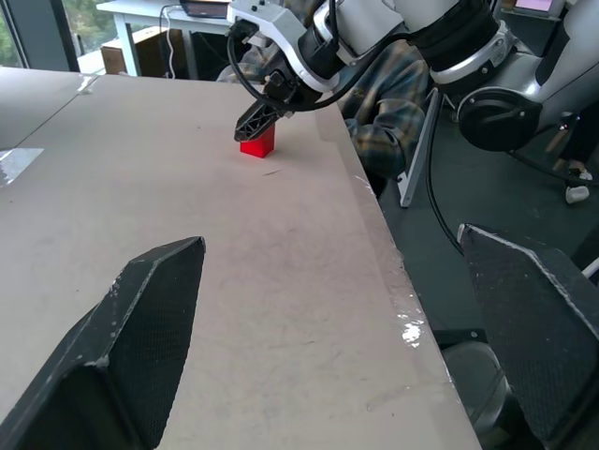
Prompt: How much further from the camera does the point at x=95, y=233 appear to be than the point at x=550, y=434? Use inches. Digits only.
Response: 8.7

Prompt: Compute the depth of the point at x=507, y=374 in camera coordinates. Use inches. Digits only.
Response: 3.1

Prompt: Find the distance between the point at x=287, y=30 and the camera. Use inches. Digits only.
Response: 12.7

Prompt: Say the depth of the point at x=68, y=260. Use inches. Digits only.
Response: 10.3

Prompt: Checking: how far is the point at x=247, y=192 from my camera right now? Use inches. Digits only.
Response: 13.9

